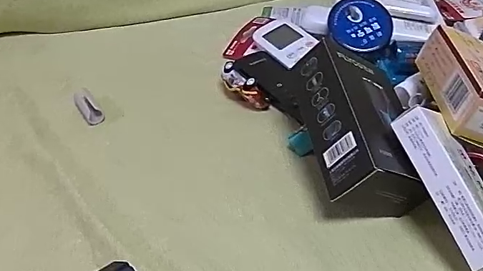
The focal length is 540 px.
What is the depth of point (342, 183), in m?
0.357
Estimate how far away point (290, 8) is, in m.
0.658
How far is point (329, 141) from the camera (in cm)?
37.6
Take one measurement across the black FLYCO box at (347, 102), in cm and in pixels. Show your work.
Real size ≈ 14.3 cm
Opposite edges: (325, 38), (387, 215)
Size in the image = √((387 - 325)² + (215 - 38)²) = 188 px
